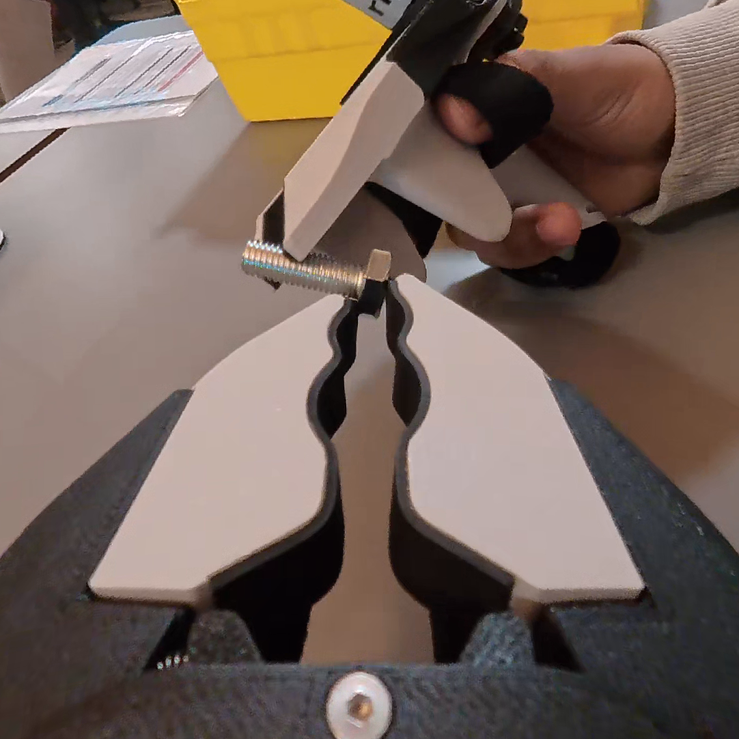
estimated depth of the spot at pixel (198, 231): 35 cm
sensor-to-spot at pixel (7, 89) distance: 218 cm
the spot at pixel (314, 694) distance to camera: 5 cm
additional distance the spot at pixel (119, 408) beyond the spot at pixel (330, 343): 16 cm
